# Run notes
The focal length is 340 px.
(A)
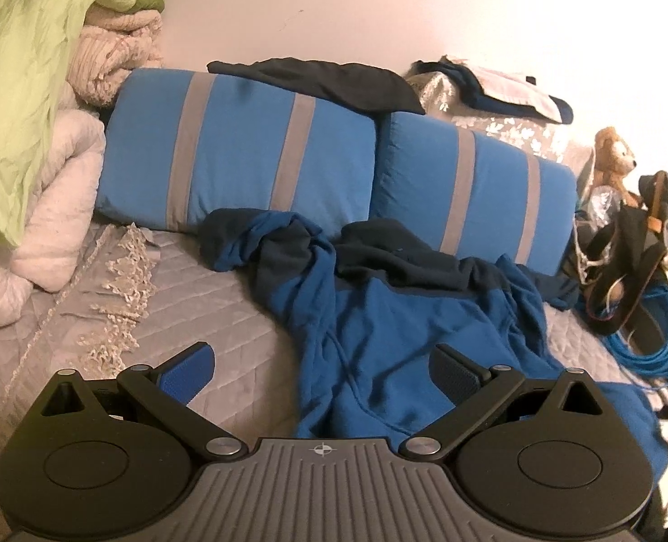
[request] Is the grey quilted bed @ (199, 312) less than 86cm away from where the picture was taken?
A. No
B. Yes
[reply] B. Yes
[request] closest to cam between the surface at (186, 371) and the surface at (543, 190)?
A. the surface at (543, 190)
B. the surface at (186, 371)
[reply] B. the surface at (186, 371)
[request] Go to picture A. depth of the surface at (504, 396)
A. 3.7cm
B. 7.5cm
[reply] B. 7.5cm
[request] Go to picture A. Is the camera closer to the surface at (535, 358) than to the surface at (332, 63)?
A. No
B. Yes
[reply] B. Yes
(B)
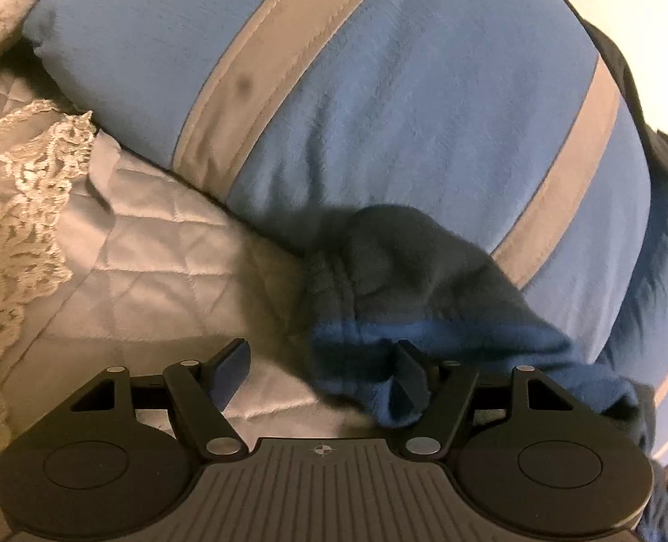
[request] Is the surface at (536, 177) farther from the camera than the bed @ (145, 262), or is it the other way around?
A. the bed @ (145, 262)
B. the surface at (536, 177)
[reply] B. the surface at (536, 177)
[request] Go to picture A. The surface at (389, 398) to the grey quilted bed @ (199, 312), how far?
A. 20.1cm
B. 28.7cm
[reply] B. 28.7cm
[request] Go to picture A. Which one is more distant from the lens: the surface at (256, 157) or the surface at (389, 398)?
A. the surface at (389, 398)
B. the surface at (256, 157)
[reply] B. the surface at (256, 157)
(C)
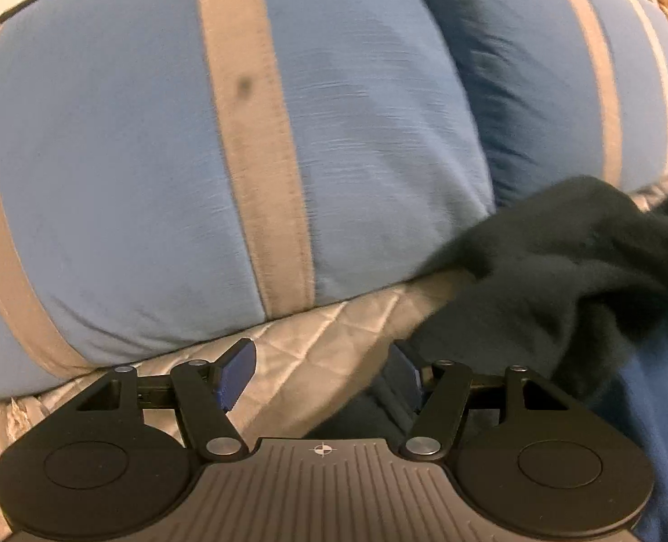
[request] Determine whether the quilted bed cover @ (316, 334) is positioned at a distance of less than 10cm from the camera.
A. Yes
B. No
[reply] B. No
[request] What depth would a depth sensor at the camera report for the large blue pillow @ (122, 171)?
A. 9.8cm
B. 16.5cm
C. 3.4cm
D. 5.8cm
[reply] B. 16.5cm
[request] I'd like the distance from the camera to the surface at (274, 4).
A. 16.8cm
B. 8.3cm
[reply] A. 16.8cm
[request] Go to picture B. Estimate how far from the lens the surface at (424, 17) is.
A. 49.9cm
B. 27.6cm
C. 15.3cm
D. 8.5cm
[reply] C. 15.3cm
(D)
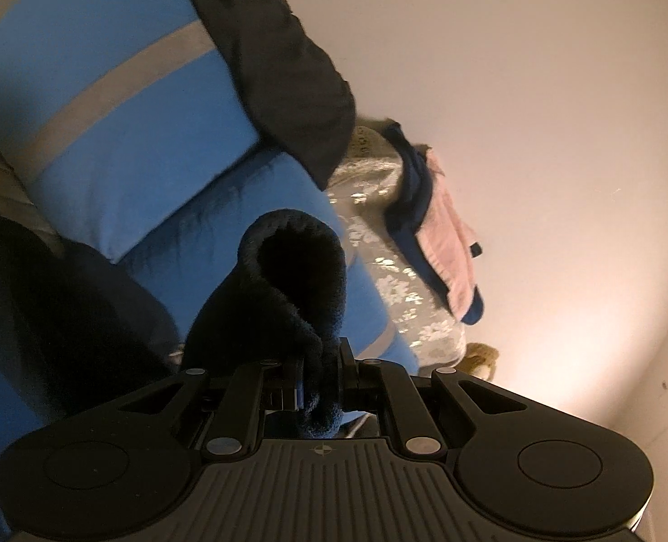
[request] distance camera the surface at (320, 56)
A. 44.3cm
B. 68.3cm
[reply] A. 44.3cm
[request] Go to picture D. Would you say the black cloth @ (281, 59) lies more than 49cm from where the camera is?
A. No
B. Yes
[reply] A. No
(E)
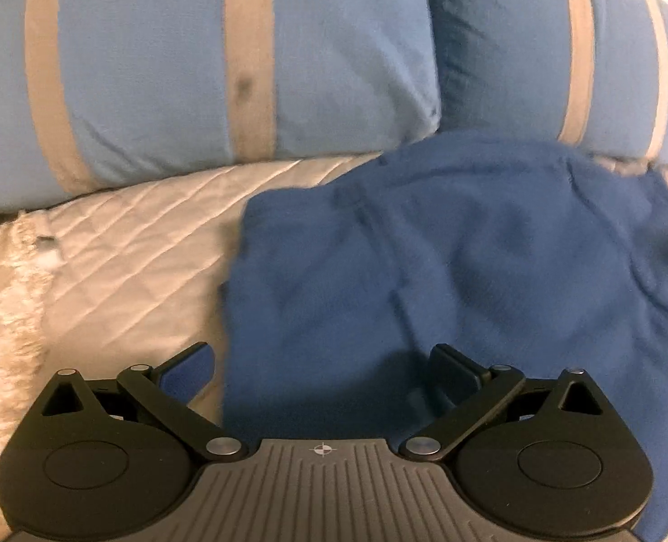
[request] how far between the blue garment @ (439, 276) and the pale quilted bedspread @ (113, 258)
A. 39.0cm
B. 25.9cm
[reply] B. 25.9cm
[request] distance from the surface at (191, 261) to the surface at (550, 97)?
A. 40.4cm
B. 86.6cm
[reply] A. 40.4cm
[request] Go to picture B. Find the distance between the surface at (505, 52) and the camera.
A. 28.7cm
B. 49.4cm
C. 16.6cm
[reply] C. 16.6cm
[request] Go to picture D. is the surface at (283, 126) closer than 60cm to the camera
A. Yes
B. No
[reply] A. Yes
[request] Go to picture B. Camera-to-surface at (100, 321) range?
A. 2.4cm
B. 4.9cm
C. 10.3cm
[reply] C. 10.3cm
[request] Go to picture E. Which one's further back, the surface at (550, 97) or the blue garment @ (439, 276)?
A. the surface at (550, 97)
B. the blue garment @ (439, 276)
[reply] A. the surface at (550, 97)
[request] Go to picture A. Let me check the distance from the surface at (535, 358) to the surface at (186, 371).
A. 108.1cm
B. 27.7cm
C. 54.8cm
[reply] C. 54.8cm
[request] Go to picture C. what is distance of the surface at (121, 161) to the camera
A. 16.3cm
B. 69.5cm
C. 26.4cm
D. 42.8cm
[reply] A. 16.3cm
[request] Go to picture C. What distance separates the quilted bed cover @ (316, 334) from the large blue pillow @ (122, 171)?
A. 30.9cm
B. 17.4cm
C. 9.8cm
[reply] B. 17.4cm
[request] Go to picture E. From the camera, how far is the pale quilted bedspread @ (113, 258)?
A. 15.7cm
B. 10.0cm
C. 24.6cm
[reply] C. 24.6cm
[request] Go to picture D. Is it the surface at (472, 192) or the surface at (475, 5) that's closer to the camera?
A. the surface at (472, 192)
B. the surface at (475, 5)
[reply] B. the surface at (475, 5)
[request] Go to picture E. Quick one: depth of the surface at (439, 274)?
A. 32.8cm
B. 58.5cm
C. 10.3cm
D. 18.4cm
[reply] D. 18.4cm
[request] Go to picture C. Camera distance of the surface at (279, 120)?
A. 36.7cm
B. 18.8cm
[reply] B. 18.8cm
